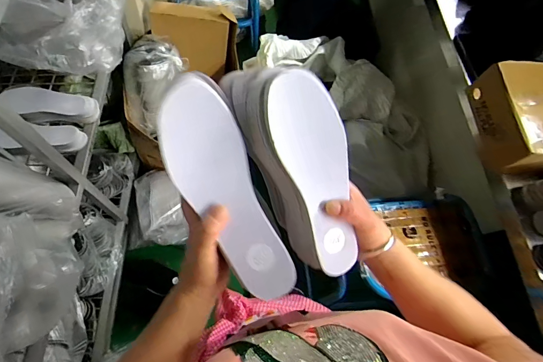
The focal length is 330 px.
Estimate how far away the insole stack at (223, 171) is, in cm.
31.9
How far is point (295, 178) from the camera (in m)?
0.329
